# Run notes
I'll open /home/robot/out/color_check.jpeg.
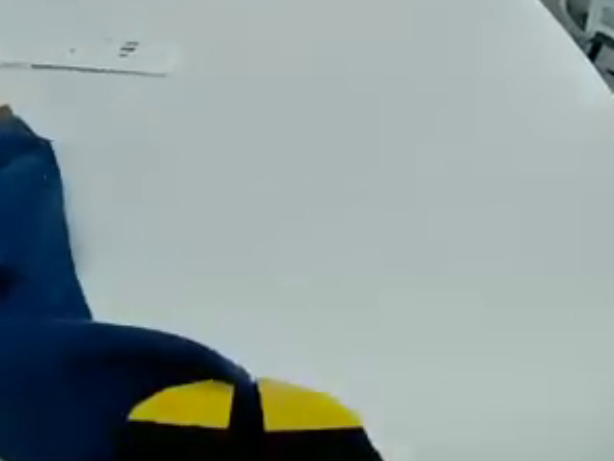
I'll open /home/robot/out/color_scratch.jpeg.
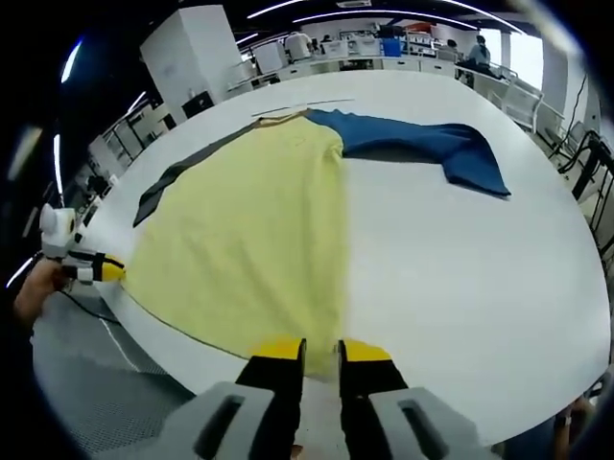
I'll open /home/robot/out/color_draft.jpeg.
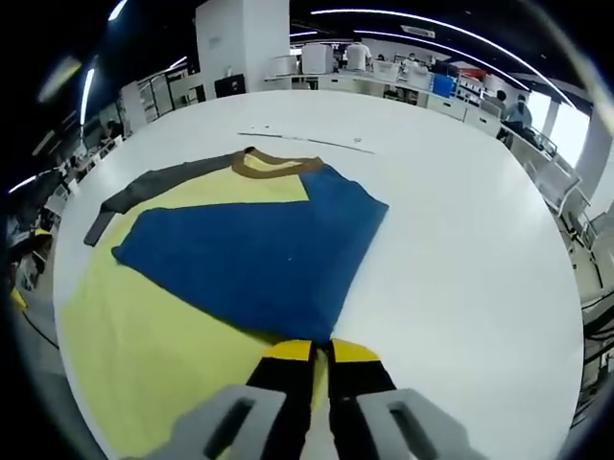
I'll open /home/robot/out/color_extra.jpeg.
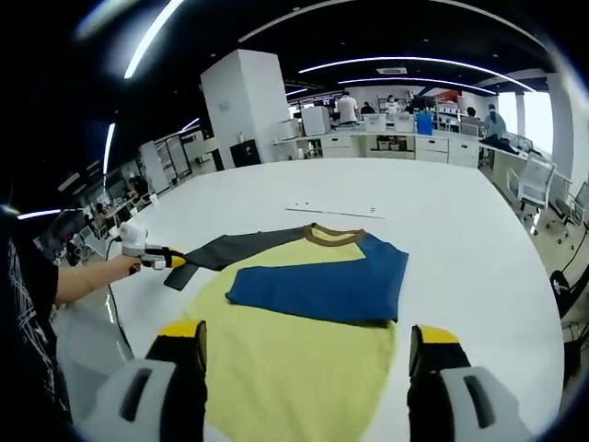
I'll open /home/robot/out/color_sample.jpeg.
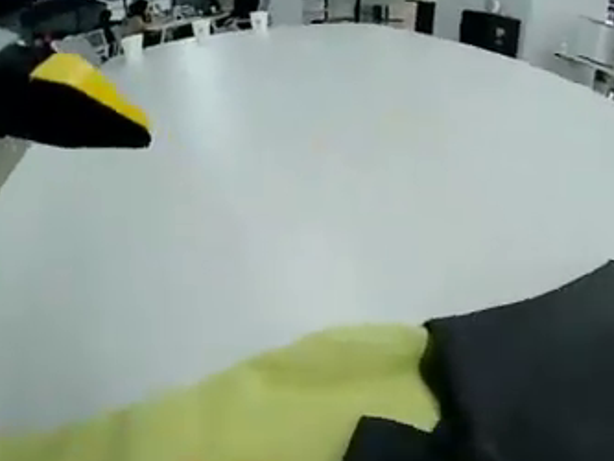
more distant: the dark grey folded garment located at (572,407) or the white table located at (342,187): the white table
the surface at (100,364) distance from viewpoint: 15.0 cm
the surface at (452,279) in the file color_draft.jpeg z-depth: 14.5 cm
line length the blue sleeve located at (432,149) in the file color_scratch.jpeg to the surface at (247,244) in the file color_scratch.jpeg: 24.3 cm
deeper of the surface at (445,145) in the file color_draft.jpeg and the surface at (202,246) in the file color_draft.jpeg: the surface at (445,145) in the file color_draft.jpeg
